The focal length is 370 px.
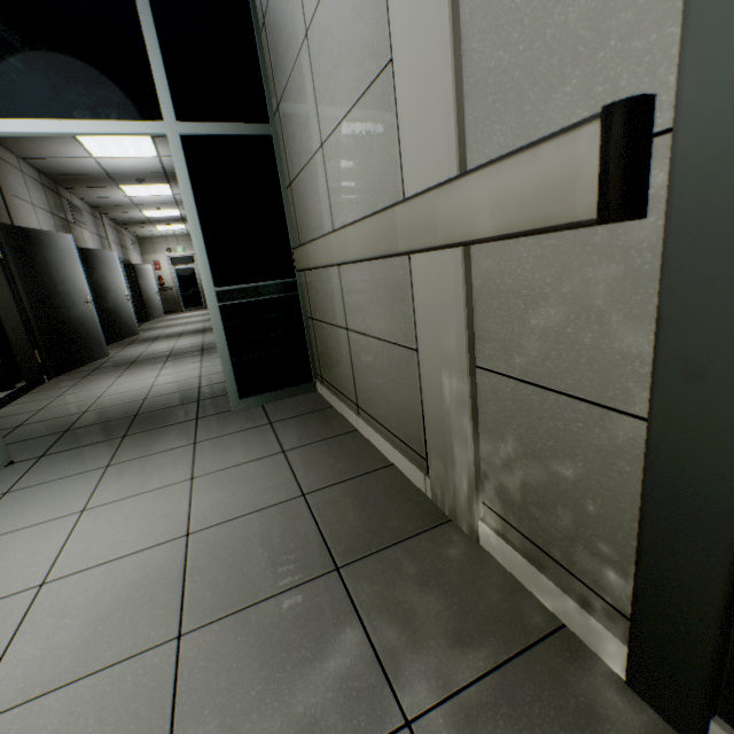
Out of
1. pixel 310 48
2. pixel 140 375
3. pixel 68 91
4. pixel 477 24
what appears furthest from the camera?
pixel 140 375

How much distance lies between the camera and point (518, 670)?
90 centimetres

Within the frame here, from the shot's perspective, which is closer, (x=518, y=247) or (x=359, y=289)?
(x=518, y=247)

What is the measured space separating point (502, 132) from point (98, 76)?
2714mm

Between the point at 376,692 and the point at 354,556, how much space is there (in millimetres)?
443

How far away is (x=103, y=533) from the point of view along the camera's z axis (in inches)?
63.7

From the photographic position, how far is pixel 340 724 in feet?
2.74

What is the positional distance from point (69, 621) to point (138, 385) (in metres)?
3.45

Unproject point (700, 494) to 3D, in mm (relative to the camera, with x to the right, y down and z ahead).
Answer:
(561, 215, 618)

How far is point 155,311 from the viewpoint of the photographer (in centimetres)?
1392

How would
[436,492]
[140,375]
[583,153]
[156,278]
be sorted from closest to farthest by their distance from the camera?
1. [583,153]
2. [436,492]
3. [140,375]
4. [156,278]

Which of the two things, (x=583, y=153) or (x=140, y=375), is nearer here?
(x=583, y=153)

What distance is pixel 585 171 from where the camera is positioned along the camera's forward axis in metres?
0.65

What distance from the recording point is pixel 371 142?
1.43 metres

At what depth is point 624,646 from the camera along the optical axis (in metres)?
0.83

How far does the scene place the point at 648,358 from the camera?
2.20 feet

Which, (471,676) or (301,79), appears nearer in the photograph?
(471,676)

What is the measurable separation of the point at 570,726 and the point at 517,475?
0.53m

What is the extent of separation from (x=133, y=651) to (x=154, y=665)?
0.32ft

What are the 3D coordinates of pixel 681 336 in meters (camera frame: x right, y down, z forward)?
(0.51, -0.05, 0.59)

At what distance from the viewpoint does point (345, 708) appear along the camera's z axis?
2.83ft

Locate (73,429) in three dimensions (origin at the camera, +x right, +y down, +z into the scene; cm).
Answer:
(-240, 51, 300)

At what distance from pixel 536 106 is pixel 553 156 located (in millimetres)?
160
